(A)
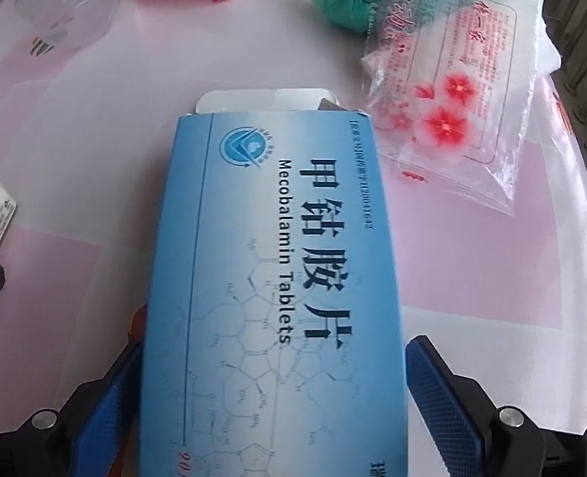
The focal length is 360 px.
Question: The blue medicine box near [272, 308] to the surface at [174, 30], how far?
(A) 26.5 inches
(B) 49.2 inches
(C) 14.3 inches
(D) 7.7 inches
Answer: D

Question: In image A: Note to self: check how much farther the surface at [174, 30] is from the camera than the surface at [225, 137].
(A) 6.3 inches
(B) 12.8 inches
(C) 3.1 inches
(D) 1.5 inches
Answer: C

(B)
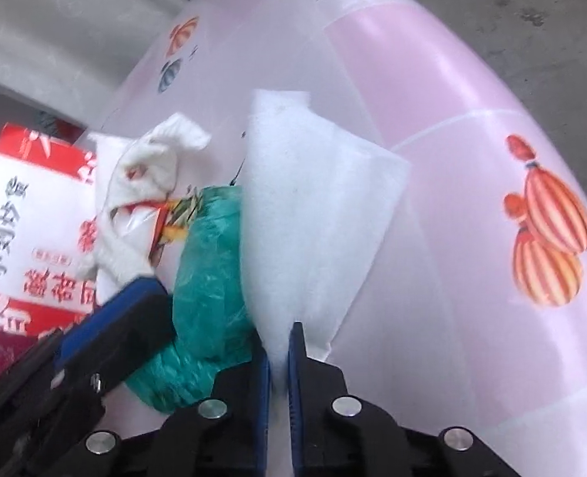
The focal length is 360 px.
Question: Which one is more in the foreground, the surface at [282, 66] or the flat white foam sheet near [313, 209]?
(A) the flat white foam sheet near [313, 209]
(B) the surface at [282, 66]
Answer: A

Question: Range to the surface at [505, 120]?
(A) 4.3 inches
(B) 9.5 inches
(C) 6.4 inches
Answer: A

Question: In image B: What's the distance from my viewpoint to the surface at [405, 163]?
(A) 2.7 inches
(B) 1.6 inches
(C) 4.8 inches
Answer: C

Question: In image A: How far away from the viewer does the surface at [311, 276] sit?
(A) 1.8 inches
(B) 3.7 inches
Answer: B

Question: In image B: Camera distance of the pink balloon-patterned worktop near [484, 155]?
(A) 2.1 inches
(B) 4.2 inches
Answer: B

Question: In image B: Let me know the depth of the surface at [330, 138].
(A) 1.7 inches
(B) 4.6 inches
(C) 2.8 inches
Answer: B

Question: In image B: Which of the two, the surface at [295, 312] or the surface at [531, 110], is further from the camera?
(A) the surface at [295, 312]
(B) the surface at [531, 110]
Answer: B

